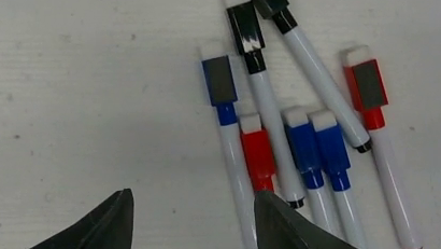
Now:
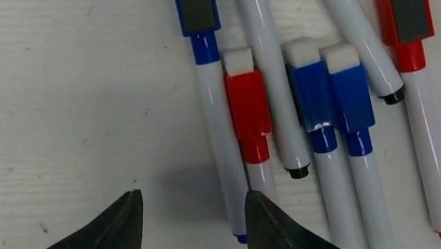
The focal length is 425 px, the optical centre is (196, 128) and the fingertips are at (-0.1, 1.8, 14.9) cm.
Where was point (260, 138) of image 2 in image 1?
[267, 178]
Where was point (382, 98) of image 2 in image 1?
[355, 148]
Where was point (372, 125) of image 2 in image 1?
[349, 168]
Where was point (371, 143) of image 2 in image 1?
[349, 182]
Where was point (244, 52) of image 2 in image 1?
[254, 116]
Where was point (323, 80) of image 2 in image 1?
[311, 136]
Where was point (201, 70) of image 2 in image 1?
[224, 129]
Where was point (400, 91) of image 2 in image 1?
[368, 143]
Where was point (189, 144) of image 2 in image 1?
[215, 183]
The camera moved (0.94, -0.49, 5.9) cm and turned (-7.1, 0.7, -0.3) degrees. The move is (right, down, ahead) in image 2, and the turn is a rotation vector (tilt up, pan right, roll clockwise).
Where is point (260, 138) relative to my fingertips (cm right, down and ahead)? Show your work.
Same point in image 1: (267, 178)
Lens distortion: small
Corrected for the turn = (267, 178) rotated by (7.1, -0.7, 0.3) degrees = (261, 125)
Shift in y = 125 − 138 = -13 px
Pixels from centre = 125 − 128 = -3 px
Depth = (focal length × move down − pixels from centre × move ahead) ÷ shift = (425 × (-0.49) − (-3) × 5.9) ÷ (-13) = (-208.25 − (-17.7)) ÷ (-13) = -190.55 ÷ (-13) = 14.7 cm
Right of the camera = (x − centre x) × depth ÷ focal length = (260 − 196) × 14.7 ÷ 425 = 2.2 cm
Down from the camera = (y − centre y) × depth ÷ focal length = (138 − 128) × 14.7 ÷ 425 = 0.3 cm
From the fingertips = (right, down, depth) − fingertips = (2.2, 0.3, 14.7) − (-0.1, 1.8, 14.9) = (2.3, -1.5, -0.2) cm
Between the fingers? maybe
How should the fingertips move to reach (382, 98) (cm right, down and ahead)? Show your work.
Same point in image 1: (355, 148)
Lens distortion: small
Corrected for the turn = (355, 148) rotated by (7.1, -0.7, 0.3) degrees = (349, 96)
Shift in x = 349 − 382 = -33 px
Pixels from centre = 349 − 196 = 153 px
Depth = (focal length × move right − pixels from centre × move ahead) ÷ shift = (425 × 0.94 − 153 × 5.9) ÷ (-33) = (399.5 − 902.7) ÷ (-33) = -503.2 ÷ (-33) = 15.2 cm
Right of the camera = (x − centre x) × depth ÷ focal length = (382 − 196) × 15.2 ÷ 425 = 6.7 cm
Down from the camera = (y − centre y) × depth ÷ focal length = (98 − 128) × 15.2 ÷ 425 = -1.1 cm
From the fingertips = (right, down, depth) − fingertips = (6.7, -1.1, 15.2) − (-0.1, 1.8, 14.9) = (6.8, -2.9, 0.3) cm
Between the fingers? no
